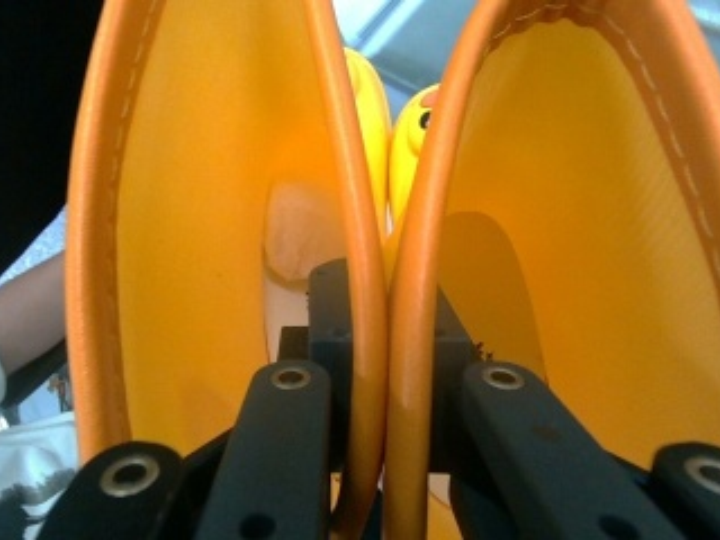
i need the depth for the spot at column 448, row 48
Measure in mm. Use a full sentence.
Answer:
The spot at column 448, row 48 appears at a camera distance of 509 millimeters.
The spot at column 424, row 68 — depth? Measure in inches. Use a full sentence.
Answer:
The z-distance from the camera to the spot at column 424, row 68 is 20.1 inches.
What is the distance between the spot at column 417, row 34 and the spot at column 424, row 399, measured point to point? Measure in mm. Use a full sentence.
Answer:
The distance separating the spot at column 417, row 34 and the spot at column 424, row 399 is roughly 528 millimeters.
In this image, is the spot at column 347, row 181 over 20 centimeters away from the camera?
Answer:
No.
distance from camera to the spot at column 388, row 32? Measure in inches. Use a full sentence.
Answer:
The distance from the camera to the spot at column 388, row 32 is 21.3 inches.
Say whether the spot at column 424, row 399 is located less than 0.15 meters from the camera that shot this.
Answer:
Yes.
